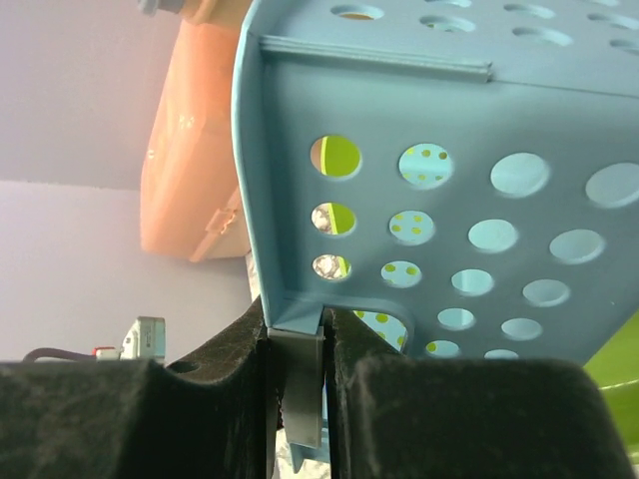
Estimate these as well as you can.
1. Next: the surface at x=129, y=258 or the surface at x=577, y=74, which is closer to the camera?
surface at x=577, y=74
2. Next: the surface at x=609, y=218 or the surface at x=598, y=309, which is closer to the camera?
surface at x=609, y=218
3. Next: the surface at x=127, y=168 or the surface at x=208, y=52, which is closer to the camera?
surface at x=208, y=52
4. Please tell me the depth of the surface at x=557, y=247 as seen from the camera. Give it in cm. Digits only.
9.3
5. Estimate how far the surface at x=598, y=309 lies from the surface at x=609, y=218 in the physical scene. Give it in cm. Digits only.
3.4
